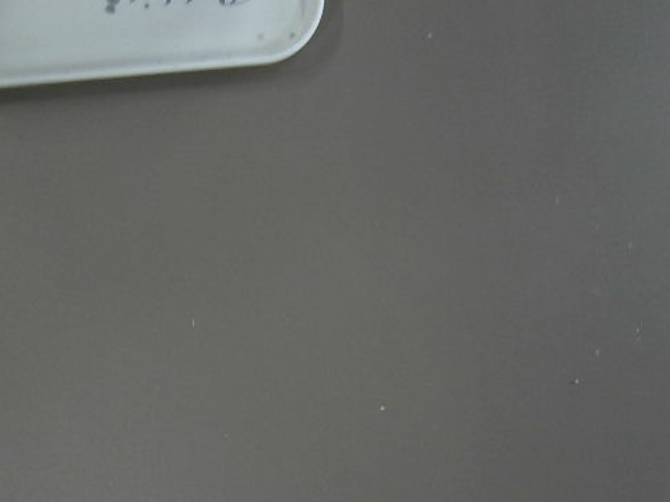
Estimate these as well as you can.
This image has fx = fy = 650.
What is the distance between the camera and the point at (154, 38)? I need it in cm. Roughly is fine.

Close to 35 centimetres.

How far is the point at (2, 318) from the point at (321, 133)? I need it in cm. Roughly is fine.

Estimated: 20 centimetres.

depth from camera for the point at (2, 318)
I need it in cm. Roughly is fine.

I'd say 36 centimetres.

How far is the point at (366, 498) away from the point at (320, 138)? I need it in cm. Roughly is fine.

Roughly 20 centimetres.

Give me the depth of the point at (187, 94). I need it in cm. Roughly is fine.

The camera is 35 centimetres from the point at (187, 94).

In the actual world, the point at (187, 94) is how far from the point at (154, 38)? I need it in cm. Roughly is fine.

Roughly 3 centimetres in a straight line.

